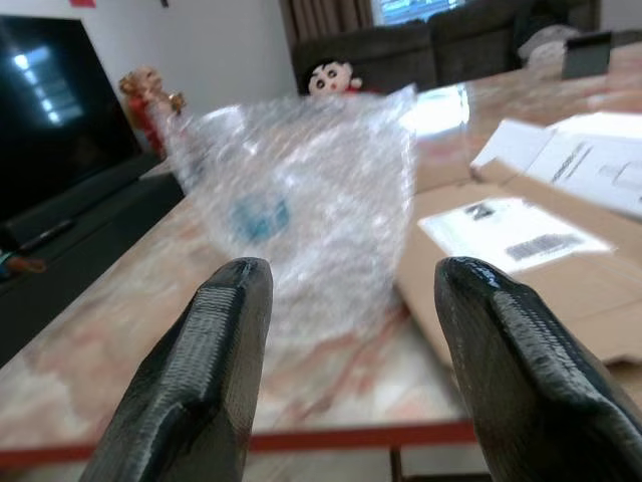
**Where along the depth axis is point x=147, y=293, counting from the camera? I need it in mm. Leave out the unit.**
368

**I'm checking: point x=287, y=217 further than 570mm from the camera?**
no

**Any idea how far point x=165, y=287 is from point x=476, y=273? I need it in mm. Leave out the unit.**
337

